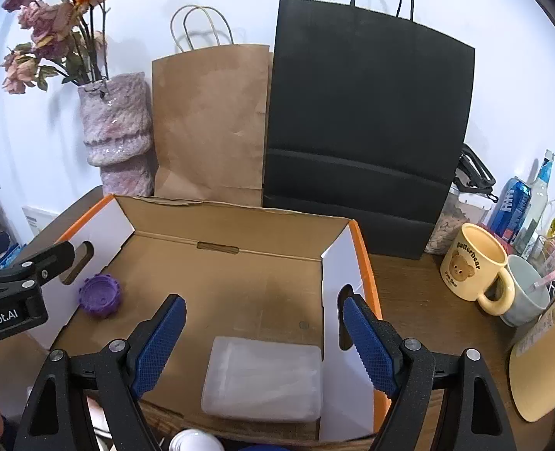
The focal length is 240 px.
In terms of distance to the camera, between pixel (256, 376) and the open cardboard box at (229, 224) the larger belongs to the open cardboard box at (229, 224).
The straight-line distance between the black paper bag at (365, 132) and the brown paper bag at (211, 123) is 210mm.
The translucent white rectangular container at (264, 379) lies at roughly 139mm from the camera.
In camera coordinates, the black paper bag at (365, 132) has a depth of 249mm.
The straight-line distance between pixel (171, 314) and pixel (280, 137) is 235mm.
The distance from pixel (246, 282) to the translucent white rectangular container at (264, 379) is 134mm.
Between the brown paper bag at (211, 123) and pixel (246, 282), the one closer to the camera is pixel (246, 282).
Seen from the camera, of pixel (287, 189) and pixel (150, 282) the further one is pixel (287, 189).
